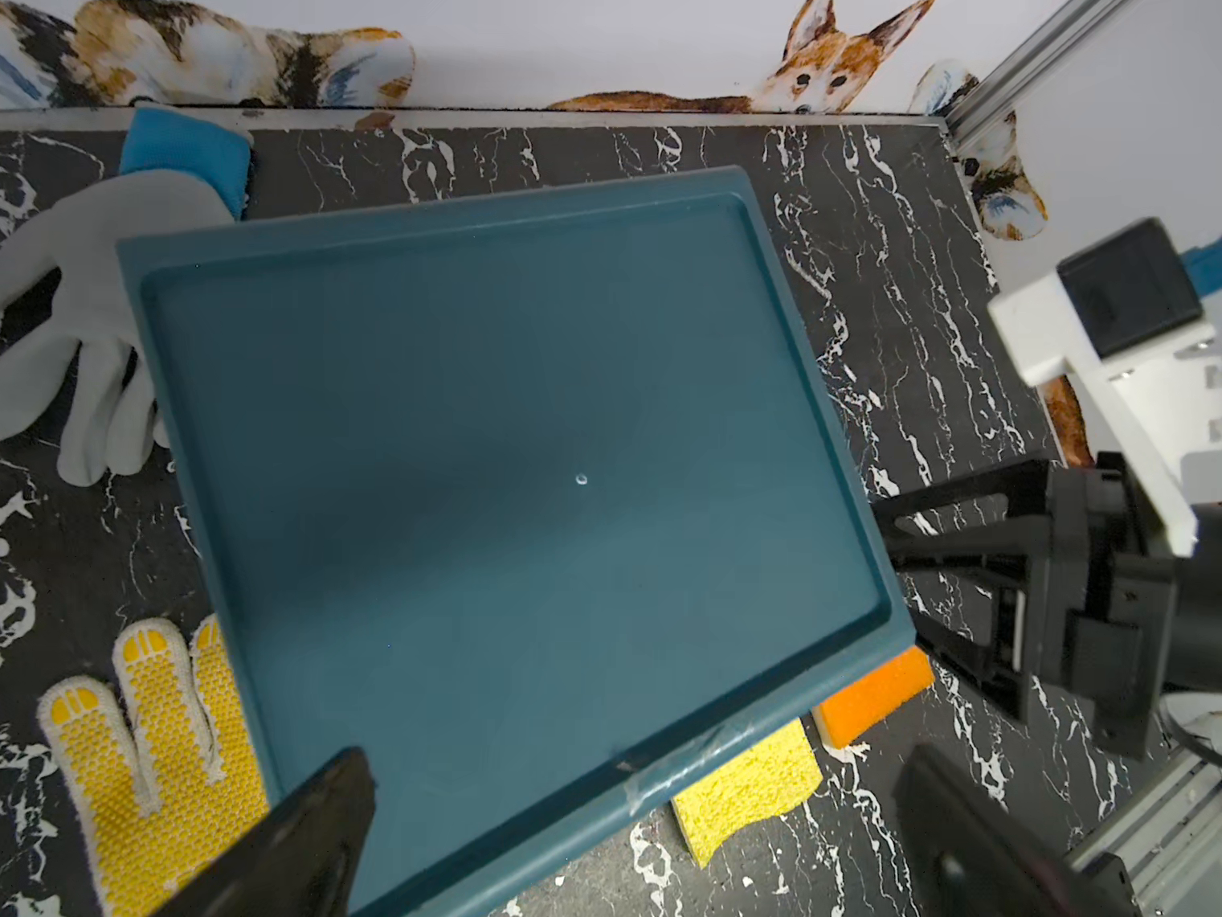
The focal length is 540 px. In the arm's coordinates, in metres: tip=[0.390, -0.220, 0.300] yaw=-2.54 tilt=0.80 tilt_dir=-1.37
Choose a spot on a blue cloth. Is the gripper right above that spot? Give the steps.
Blue cloth: pixel (173, 141)
Spot straight below the gripper: (559, 717)
Error right in the image: about -0.202 m
Error up in the image: about 0.291 m
Image right, in the arm's axes = (cos(yaw), sin(yaw)) = (cos(-2.54), sin(-2.54)) = (-0.824, -0.566)
Image up, in the arm's axes = (-sin(yaw), cos(yaw)) = (0.566, -0.824)
Move = error right * image right + error up * image up = -0.202 * (-0.824, -0.566) + 0.291 * (0.566, -0.824) = (0.331, -0.125) m
New position = tip + move = (0.390, -0.220) + (0.331, -0.125) = (0.721, -0.345) m
Length of the move = sqrt(0.331^2 + (-0.125)^2) = 0.354 m
Lined up (within 0.02 m)? 0.354 >= 0.02, so no
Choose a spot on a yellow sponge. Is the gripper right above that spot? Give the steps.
Yellow sponge: pixel (773, 777)
Spot straight below the gripper: (559, 717)
Error right in the image: about 0.204 m
Error up in the image: about -0.079 m
Image right, in the arm's axes = (cos(yaw), sin(yaw)) = (cos(-2.54), sin(-2.54)) = (-0.824, -0.566)
Image up, in the arm's axes = (-sin(yaw), cos(yaw)) = (0.566, -0.824)
Move = error right * image right + error up * image up = 0.204 * (-0.824, -0.566) + (-0.079) * (0.566, -0.824) = (-0.213, -0.050) m
New position = tip + move = (0.390, -0.220) + (-0.213, -0.050) = (0.177, -0.270) m
Length of the move = sqrt((-0.213)^2 + (-0.050)^2) = 0.219 m
Lined up (within 0.02 m)? 0.219 >= 0.02, so no
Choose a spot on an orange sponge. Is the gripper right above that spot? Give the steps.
Orange sponge: pixel (859, 707)
Spot straight below the gripper: (559, 717)
Error right in the image: about 0.287 m
Error up in the image: about -0.041 m
Image right, in the arm's axes = (cos(yaw), sin(yaw)) = (cos(-2.54), sin(-2.54)) = (-0.824, -0.566)
Image up, in the arm's axes = (-sin(yaw), cos(yaw)) = (0.566, -0.824)
Move = error right * image right + error up * image up = 0.287 * (-0.824, -0.566) + (-0.041) * (0.566, -0.824) = (-0.260, -0.129) m
New position = tip + move = (0.390, -0.220) + (-0.260, -0.129) = (0.130, -0.349) m
Length of the move = sqrt((-0.260)^2 + (-0.129)^2) = 0.290 m
Lined up (within 0.02 m)? 0.290 >= 0.02, so no
